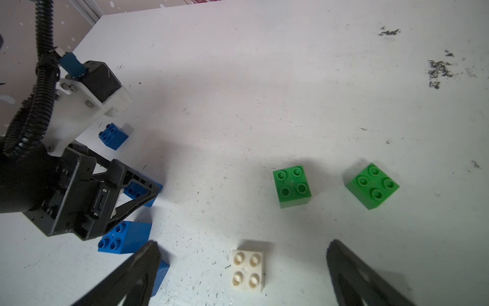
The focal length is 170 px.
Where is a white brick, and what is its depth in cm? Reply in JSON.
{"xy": [247, 270], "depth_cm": 16.9}
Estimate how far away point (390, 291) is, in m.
0.062
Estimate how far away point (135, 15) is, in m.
0.507
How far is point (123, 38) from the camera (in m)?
0.465
